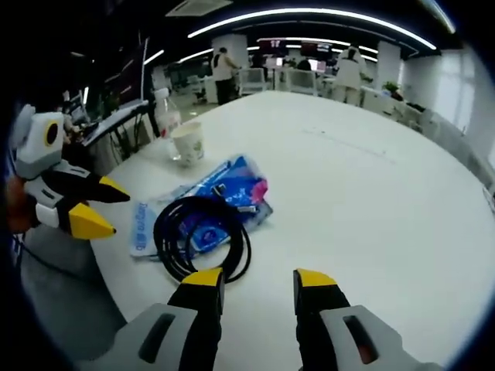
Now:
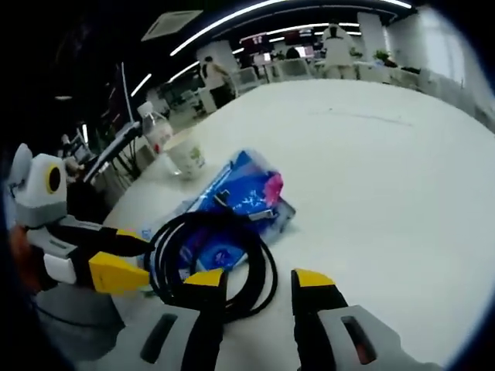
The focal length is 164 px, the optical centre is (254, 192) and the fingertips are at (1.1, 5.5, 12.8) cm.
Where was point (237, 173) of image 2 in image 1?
[233, 173]
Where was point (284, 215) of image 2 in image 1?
[263, 212]
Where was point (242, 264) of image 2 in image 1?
[225, 244]
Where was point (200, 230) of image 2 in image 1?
[199, 211]
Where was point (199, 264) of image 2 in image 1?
[192, 241]
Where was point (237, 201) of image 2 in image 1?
[229, 194]
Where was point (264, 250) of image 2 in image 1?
[244, 237]
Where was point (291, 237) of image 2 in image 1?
[266, 230]
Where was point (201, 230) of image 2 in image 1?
[199, 211]
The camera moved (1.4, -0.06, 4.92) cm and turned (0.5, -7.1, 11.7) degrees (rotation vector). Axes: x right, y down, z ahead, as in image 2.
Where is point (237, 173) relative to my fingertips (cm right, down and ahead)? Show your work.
Same point in image 1: (233, 173)
Lens distortion: small
With the camera's turn undone = (233, 173) rotated by (-0.5, 7.1, -11.7) degrees = (250, 177)
Shift in x = 250 − 237 = 13 px
Pixels from centre = 250 − 254 = -4 px
Depth = (focal length × move right − pixels from centre × move ahead) ÷ shift = (164 × 1.4 − (-4) × 4.92) ÷ 13 = (229.6 − (-19.68)) ÷ 13 = 249.28 ÷ 13 = 19.2 cm
Right of the camera = (x − centre x) × depth ÷ focal length = (237 − 254) × 19.2 ÷ 164 = -2.0 cm
Down from the camera = (y − centre y) × depth ÷ focal length = (173 − 192) × 19.2 ÷ 164 = -2.2 cm
From the fingertips = (right, down, depth) − fingertips = (-2.0, -2.2, 19.2) − (1.1, 5.5, 12.8) = (-3.1, -7.7, 6.4) cm
If I closed now, would that point be between the fingertips? no
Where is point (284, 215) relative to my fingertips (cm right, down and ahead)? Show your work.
Same point in image 1: (263, 212)
Lens distortion: small
With the camera's turn undone = (263, 212) rotated by (-0.5, 7.1, -11.7) degrees = (288, 209)
Shift in y = 209 − 215 = -6 px, too small to triangulate
Estimated depth ≈ 16.0 cm
Right of the camera = (x − centre x) × depth ÷ focal length = (284 − 254) × 16.0 ÷ 164 = 2.9 cm
Down from the camera = (y − centre y) × depth ÷ focal length = (215 − 192) × 16.0 ÷ 164 = 2.2 cm
From the fingertips = (right, down, depth) − fingertips = (2.9, 2.2, 16.0) − (1.1, 5.5, 12.8) = (1.8, -3.3, 3.2) cm
If I closed now, would that point be between the fingertips? no
